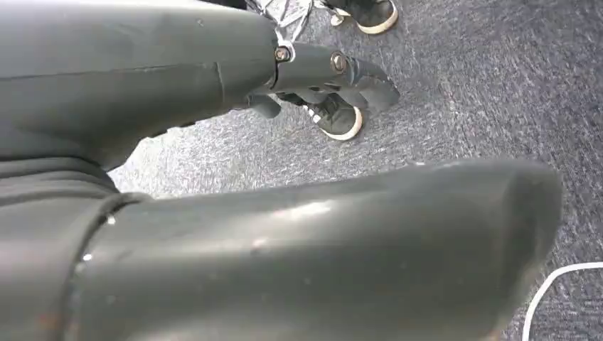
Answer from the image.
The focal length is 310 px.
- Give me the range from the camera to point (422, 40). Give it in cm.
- Around 60.6 cm
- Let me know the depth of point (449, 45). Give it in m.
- Around 0.571 m
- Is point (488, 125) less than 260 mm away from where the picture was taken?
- No
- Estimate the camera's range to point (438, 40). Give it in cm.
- Around 58.6 cm
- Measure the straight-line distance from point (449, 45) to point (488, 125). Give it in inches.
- Around 7.1 in
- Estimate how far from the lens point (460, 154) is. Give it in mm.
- Around 508 mm
